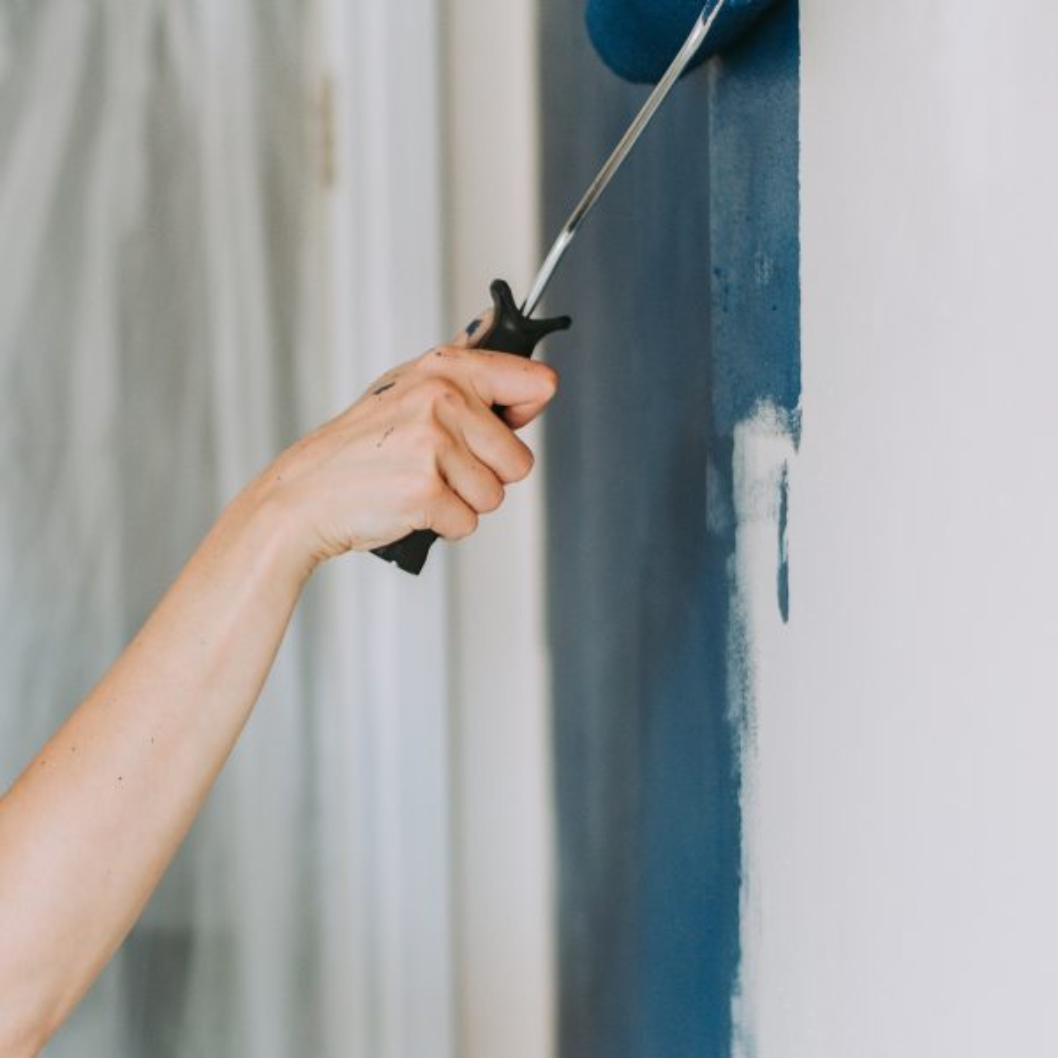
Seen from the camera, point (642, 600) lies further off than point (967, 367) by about 308 mm.
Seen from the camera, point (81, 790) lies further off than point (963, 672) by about 144 mm.
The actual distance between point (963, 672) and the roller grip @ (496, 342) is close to 270 mm.
